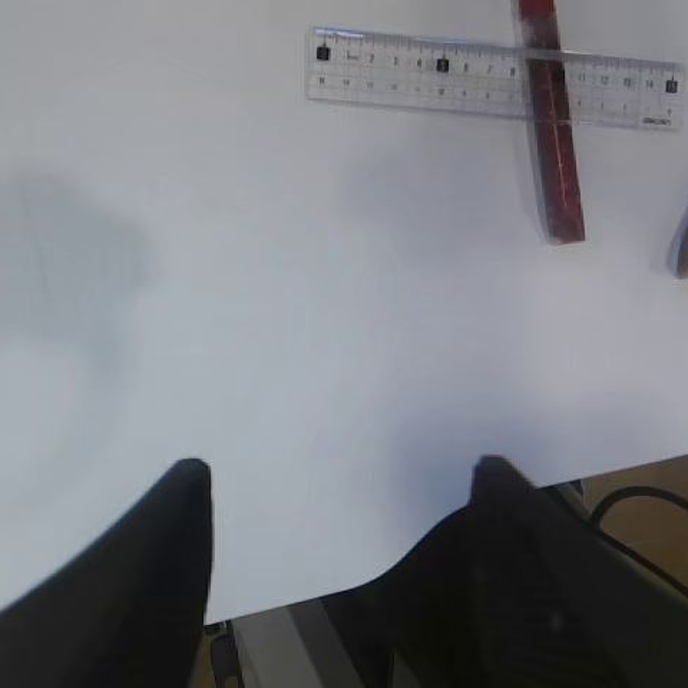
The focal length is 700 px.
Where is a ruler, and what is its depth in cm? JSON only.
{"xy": [354, 68], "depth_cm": 29.7}
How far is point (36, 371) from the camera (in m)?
0.278
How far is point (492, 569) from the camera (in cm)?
10.6
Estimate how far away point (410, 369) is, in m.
0.311
